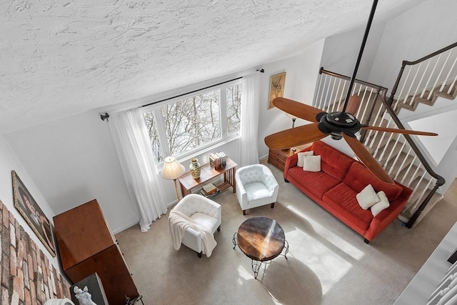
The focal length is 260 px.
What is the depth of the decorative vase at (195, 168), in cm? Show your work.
Endpoints: (195, 158), (195, 180)
True span ≈ 35.2 cm
Span in pixels = 180 − 158 = 22 px
Depth = focal length × true span / span in pixels = 260 × 35.2 / 22 = 416.0 cm
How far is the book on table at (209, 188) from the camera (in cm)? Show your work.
Endpoints: (202, 192), (216, 186)
True span ≈ 26.0 cm
Span in pixels = √((216 − 202)² + (192 − 186)²) = 15 px
Depth = focal length × true span / span in pixels = 260 × 26.0 / 15 = 450.7 cm
